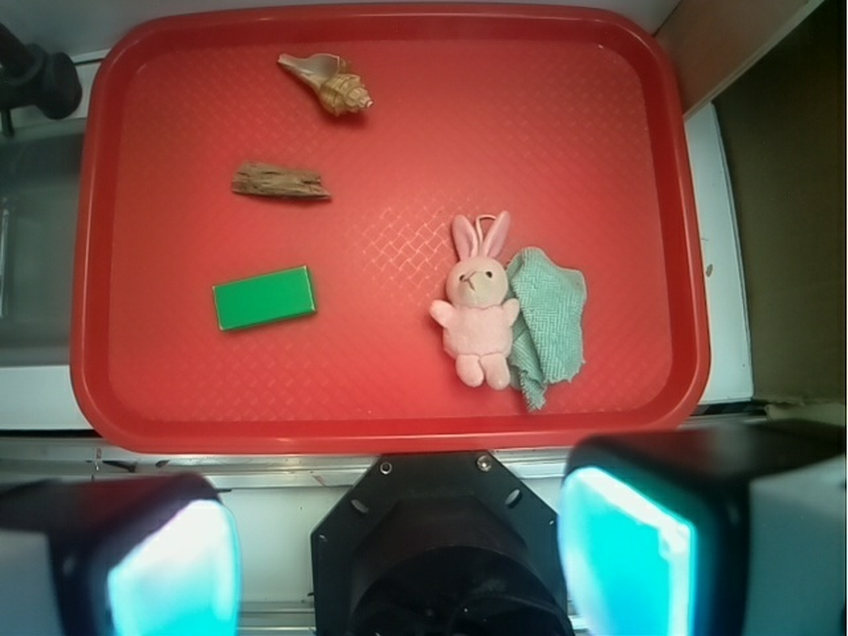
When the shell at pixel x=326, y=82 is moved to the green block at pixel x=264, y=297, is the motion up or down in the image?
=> down
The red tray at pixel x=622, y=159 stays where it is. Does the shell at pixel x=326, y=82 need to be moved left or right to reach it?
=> right
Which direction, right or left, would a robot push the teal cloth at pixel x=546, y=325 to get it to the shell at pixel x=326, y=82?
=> left
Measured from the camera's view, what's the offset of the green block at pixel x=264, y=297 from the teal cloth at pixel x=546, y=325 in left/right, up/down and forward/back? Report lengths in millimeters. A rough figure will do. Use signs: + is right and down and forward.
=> (-169, -17, 21)
